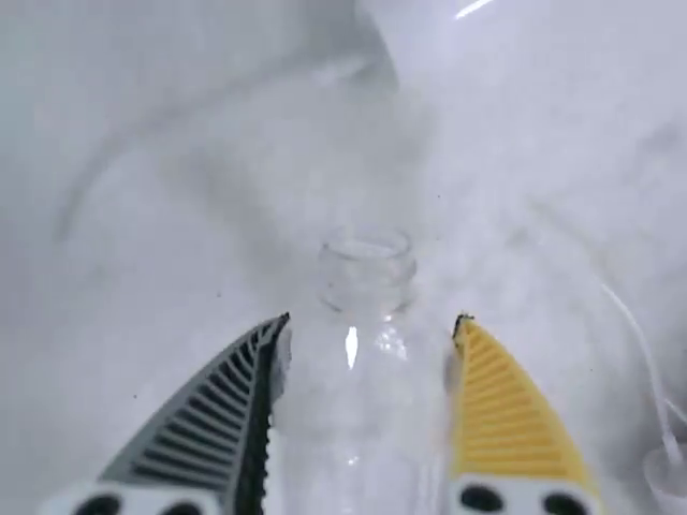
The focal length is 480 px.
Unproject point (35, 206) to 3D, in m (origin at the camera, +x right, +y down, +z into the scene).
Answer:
(-0.090, -0.015, 0.142)

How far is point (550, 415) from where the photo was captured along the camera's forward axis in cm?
9.3

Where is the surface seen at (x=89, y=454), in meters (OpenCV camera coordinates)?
(-0.087, 0.067, 0.166)

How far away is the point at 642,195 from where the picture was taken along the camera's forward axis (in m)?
0.153

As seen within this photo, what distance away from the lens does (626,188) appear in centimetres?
15.2

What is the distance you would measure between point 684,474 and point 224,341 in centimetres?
17.7

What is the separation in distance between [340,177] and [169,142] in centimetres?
5.0

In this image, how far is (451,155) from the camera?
0.146 metres

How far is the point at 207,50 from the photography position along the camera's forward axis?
13.4 centimetres

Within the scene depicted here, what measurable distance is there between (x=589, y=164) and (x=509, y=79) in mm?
37

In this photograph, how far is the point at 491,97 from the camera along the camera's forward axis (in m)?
0.142

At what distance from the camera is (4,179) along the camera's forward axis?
13.9 centimetres

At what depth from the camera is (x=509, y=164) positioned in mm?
148

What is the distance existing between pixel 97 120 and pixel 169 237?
0.038 metres

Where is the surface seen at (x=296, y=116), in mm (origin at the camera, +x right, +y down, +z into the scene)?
(-14, -41, 140)

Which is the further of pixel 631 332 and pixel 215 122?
pixel 631 332

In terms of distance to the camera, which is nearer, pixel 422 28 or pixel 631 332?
pixel 422 28

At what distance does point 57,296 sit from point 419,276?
112 mm

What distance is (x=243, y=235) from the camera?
0.487ft

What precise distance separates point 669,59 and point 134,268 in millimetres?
171
